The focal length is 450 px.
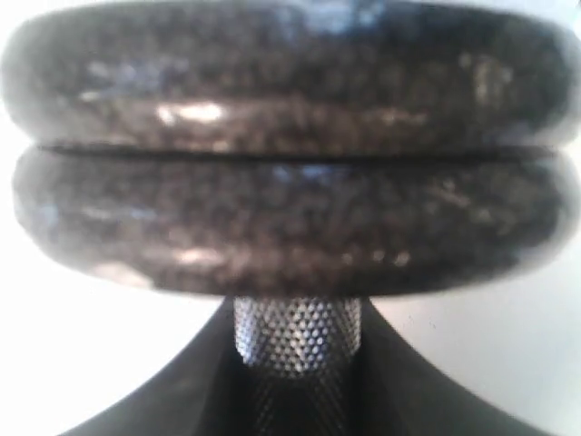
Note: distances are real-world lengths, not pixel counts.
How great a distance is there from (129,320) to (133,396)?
103 millimetres

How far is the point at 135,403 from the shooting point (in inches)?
2.62

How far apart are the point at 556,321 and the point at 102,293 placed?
17.7 centimetres

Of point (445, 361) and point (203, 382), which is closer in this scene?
point (203, 382)

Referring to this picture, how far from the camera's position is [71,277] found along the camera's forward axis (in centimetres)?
16.5

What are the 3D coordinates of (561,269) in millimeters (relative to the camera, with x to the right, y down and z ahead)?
(111, 29, 184)

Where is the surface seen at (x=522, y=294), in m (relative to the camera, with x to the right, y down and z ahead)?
(0.093, 0.039, 0.181)

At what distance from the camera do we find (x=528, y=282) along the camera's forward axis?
7.15 inches

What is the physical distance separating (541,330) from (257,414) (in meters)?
0.145

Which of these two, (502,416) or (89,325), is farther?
(89,325)

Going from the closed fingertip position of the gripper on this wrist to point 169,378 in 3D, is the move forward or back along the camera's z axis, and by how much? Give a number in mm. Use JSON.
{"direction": "back", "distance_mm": 46}

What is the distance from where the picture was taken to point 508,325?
0.178 meters

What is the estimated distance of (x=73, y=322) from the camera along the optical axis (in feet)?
0.535

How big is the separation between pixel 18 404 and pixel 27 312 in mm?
31

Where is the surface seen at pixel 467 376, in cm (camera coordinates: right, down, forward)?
(6.8, 6.8, 17.3)

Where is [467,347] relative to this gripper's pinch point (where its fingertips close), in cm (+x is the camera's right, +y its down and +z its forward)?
(6.7, 2.6, 5.5)

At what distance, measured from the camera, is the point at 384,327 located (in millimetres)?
93

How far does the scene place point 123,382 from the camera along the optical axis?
161 mm

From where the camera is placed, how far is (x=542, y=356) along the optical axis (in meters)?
0.177

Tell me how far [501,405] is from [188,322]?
123 millimetres

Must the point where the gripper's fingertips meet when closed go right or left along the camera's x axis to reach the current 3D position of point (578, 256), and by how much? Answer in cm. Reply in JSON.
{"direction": "right", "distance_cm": 11.8}

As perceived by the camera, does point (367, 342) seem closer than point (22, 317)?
Yes

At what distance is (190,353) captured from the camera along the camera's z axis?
8.2 centimetres

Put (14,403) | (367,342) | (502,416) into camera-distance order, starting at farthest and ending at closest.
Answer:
(14,403), (367,342), (502,416)

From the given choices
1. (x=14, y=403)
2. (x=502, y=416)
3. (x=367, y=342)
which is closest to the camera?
(x=502, y=416)

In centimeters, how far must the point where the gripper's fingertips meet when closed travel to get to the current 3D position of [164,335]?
6.8
